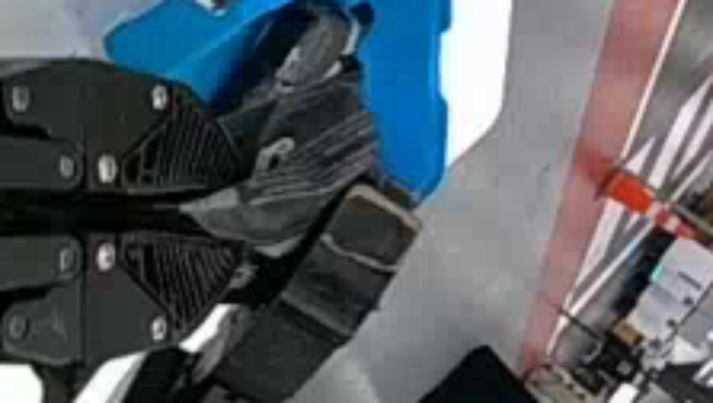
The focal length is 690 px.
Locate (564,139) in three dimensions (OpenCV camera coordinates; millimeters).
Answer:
(1126, -337, 3629)

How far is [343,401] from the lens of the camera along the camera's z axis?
360.5 centimetres

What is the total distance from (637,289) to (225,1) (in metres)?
7.734

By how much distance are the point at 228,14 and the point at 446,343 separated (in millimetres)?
4079

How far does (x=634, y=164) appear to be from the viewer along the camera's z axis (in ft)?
16.514

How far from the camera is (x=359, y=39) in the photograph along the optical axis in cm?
52.2

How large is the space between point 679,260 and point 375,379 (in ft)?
15.113

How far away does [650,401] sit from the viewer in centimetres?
702.8

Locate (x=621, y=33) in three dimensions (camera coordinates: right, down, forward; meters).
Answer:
(1.316, -0.836, 3.287)

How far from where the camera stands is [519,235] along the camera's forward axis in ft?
13.232

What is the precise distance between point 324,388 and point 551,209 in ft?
5.944

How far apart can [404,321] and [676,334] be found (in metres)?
4.932

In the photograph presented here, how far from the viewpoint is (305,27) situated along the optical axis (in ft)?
1.494

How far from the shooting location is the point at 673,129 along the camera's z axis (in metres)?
5.131

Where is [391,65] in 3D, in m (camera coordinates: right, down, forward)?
(0.031, -0.111, 0.568)

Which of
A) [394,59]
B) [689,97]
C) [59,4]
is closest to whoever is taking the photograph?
[59,4]

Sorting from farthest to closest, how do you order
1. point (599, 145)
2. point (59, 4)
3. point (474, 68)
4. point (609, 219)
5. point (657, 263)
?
point (657, 263), point (609, 219), point (599, 145), point (474, 68), point (59, 4)

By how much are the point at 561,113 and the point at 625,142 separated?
1.401 metres

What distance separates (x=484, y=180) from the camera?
320.3 centimetres

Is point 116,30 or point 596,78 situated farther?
point 596,78

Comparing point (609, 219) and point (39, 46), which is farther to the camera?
point (609, 219)

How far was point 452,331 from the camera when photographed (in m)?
4.216

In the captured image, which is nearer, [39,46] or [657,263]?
[39,46]
